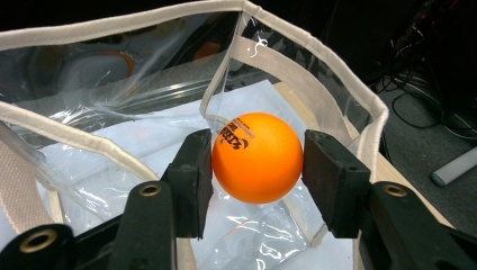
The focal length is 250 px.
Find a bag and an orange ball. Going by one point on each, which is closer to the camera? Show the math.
Bag: pixel (119, 82), depth ≈ 22.1 cm
Orange ball: pixel (257, 151), depth ≈ 8.5 cm
Depths: 8.5 < 22.1
Closer to the camera: orange ball
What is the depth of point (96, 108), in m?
0.23
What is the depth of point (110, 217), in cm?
27.9
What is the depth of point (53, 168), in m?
0.30
